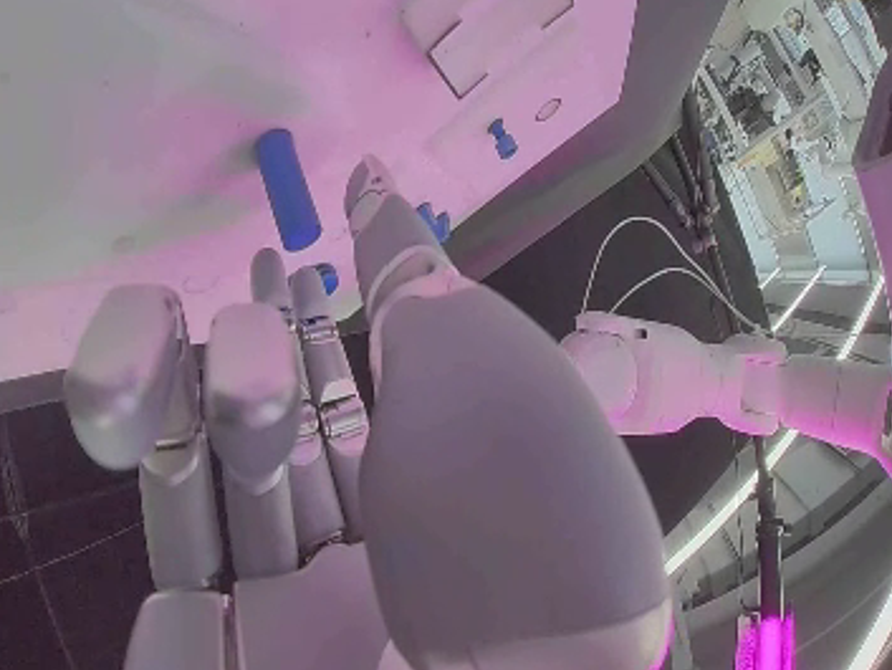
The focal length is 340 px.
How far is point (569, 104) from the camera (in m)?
0.232
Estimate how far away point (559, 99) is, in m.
0.217
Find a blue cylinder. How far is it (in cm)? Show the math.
Location: (281, 170)
Edges: (270, 133), (305, 246)
Span in the image = sqrt((305 - 270)^2 + (246 - 133)^2) = 118 px
Real span ≈ 4.3 cm
Distance from the camera = focal length * real span / span in the image = 340 * 4.3 / 118 = 12.4 cm
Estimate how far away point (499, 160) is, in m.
0.261
